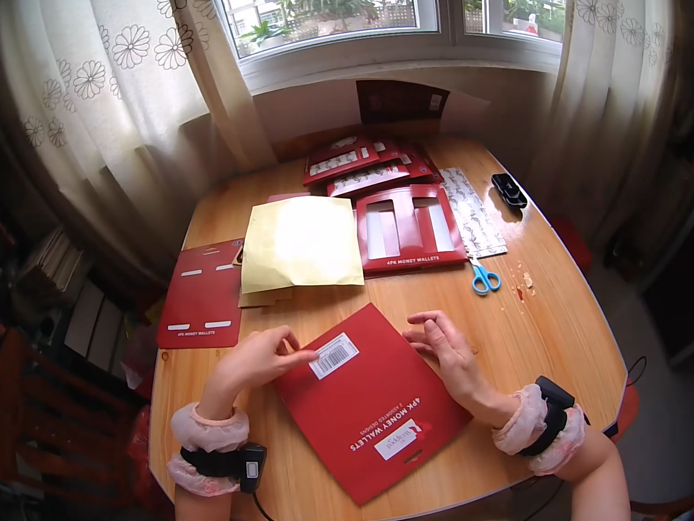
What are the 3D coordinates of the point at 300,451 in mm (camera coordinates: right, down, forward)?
(-64, 266, 327)

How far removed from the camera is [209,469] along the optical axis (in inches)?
9.33

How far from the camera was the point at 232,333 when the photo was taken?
18.32 inches

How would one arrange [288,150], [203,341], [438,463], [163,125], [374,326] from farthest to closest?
[288,150], [163,125], [203,341], [374,326], [438,463]

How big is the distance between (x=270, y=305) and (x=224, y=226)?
275 mm

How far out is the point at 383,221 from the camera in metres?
0.570

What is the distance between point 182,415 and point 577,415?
19.54 inches

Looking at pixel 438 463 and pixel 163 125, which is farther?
pixel 163 125

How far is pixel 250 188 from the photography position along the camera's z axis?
28.78 inches

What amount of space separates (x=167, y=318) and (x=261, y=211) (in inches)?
12.12

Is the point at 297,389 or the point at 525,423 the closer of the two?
the point at 525,423

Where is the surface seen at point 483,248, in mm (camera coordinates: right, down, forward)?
(257, -22, 490)

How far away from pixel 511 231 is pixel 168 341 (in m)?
0.721

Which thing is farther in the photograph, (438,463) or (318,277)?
(318,277)

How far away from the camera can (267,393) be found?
1.251 ft

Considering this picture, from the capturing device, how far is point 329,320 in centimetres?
45.7

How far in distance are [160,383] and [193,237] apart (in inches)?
14.59

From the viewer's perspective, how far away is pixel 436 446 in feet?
0.996

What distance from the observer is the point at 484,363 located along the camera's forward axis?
36.6cm

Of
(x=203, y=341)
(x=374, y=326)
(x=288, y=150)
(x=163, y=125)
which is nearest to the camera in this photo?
(x=374, y=326)

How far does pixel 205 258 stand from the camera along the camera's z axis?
0.591 metres

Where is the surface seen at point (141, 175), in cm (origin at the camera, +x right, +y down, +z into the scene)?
(-64.0, -26.0, 68.4)

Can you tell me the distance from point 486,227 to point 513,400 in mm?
356
